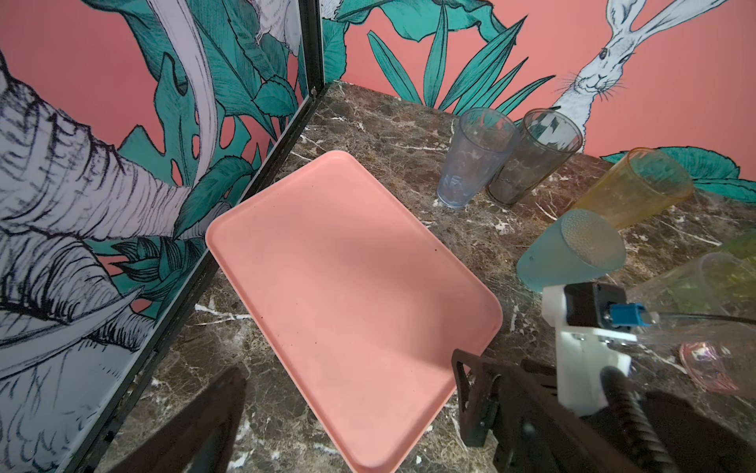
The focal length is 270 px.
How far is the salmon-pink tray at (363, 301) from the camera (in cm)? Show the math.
True size ~ 38.8 cm
Opposite edges: (286, 176), (440, 409)
Size in the image = sqrt((440 - 286)**2 + (409 - 176)**2) = 279 px
Distance from the camera = focal length * true size / size in the image = 270 * 38.8 / 279 = 37.5 cm
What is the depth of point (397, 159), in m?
0.511
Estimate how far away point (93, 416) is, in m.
0.321
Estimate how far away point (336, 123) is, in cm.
53.9
